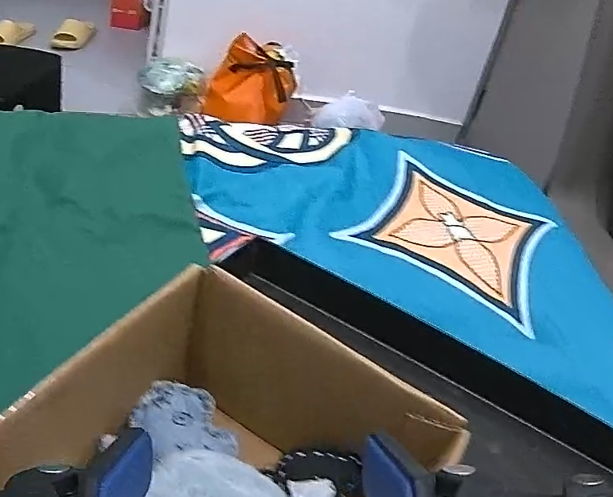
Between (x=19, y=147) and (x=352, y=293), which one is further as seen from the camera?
(x=19, y=147)

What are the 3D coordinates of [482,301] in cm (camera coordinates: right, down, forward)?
(14.9, 4.3, 48.4)

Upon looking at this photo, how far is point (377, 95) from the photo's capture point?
1.652m

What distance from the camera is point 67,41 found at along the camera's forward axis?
1748 mm

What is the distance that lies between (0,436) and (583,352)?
1.425 ft

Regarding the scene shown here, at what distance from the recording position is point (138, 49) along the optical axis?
1823mm

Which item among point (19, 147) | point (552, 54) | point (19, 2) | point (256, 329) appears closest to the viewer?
point (256, 329)

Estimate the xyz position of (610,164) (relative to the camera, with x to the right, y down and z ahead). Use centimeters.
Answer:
(40.7, -11.9, 71.8)

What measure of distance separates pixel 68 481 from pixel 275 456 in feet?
0.787

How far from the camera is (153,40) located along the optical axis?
66.44 inches

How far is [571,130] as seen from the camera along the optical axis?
0.702 meters

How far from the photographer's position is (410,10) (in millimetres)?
1506

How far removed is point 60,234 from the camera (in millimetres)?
445

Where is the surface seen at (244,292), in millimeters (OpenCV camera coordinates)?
(-31, 22, 292)

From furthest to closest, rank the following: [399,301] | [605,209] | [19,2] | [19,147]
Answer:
[19,2]
[605,209]
[19,147]
[399,301]

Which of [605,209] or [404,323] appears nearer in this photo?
[404,323]

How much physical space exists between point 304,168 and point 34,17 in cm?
184.8

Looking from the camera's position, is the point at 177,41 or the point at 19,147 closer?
the point at 19,147

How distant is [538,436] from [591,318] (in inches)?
6.54

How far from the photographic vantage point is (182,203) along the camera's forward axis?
504 millimetres

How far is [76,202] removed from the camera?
0.479 metres

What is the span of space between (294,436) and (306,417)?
0.019m

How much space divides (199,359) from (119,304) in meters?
0.107
